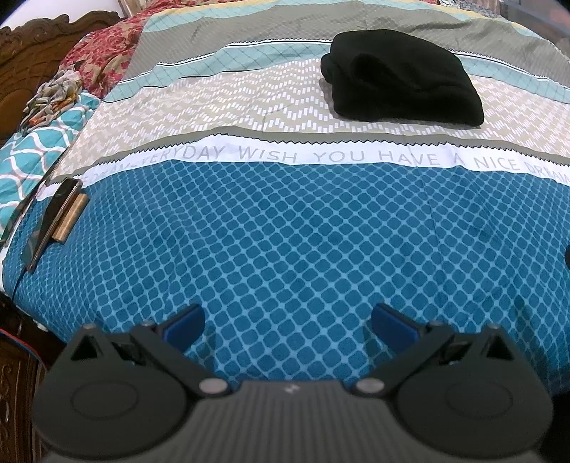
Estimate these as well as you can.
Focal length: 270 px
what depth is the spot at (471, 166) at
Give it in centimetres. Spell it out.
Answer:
twenty-two centimetres
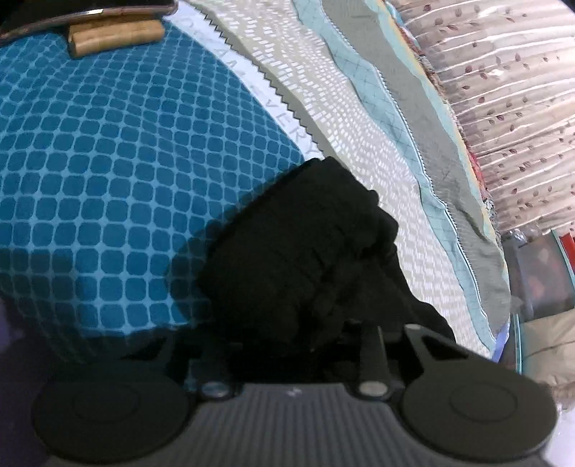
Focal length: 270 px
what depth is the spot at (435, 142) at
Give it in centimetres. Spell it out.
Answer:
fifty-six centimetres
